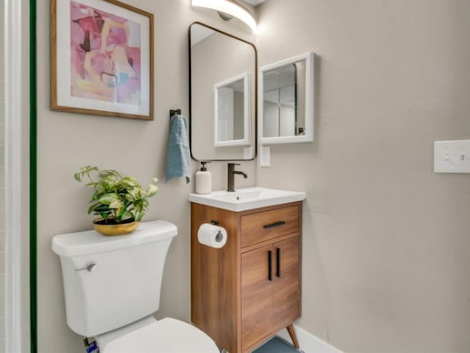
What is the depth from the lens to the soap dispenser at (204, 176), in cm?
161.3
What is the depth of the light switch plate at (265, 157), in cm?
189.9
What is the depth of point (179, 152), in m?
1.484
